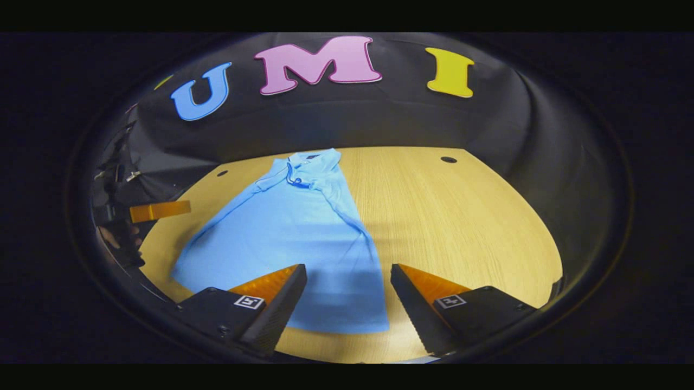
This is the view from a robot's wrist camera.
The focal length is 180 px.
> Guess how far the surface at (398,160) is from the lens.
Approximately 54.3 centimetres
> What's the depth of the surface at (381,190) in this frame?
Approximately 39.8 centimetres
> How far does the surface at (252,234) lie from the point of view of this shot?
Approximately 30.0 centimetres
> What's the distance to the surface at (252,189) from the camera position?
Approximately 44.5 centimetres
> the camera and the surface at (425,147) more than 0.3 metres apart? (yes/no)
Yes
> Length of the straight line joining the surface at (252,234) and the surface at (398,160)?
Approximately 48.8 centimetres
